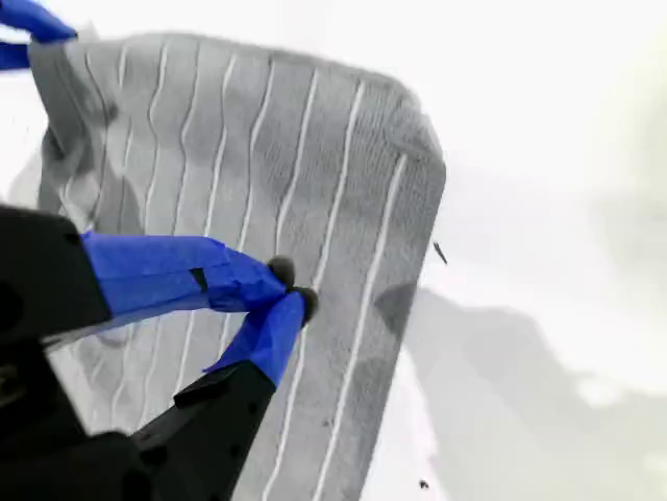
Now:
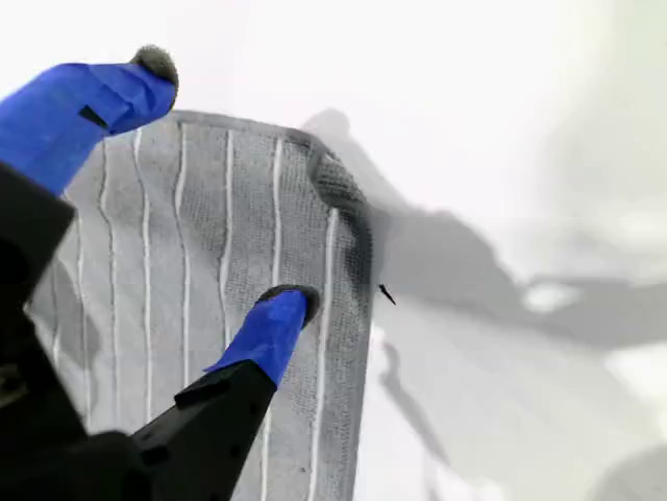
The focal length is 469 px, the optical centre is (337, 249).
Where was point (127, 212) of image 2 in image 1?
[204, 145]
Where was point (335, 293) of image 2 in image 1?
[387, 245]
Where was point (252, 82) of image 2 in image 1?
[346, 25]
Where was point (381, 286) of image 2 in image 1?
[436, 245]
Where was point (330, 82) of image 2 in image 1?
[424, 28]
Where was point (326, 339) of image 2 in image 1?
[371, 292]
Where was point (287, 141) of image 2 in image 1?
[369, 84]
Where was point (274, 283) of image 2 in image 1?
[328, 230]
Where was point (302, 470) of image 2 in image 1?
[325, 423]
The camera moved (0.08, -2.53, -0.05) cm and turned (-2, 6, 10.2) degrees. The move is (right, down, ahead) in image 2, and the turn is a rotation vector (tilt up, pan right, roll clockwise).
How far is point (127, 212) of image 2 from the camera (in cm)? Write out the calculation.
Same point in image 1: (204, 145)
Lens distortion: small
Corrected for the turn = (204, 145) rotated by (2, -6, -10.2) degrees = (129, 154)
Shift in y = 154 − 212 = -58 px
Pixels from centre = 154 − 249 = -95 px
Depth = (focal length × move down − pixels from centre × move ahead) / shift = (469 × (-2.53) − (-95) × (-0.05)) / (-58) = (-1186.57 − 4.75) / (-58) = -1191.32 / (-58) = 20.5 cm
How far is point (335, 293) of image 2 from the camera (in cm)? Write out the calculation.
Same point in image 1: (387, 245)
Lens distortion: small
Corrected for the turn = (387, 245) rotated by (2, -6, -10.2) degrees = (335, 224)
Shift in y = 224 − 293 = -69 px
Pixels from centre = 224 − 249 = -25 px
Depth = (focal length × move down − pixels from centre × move ahead) / shift = (469 × (-2.53) − (-25) × (-0.05)) / (-69) = (-1186.57 − 1.25) / (-69) = -1187.82 / (-69) = 17.2 cm
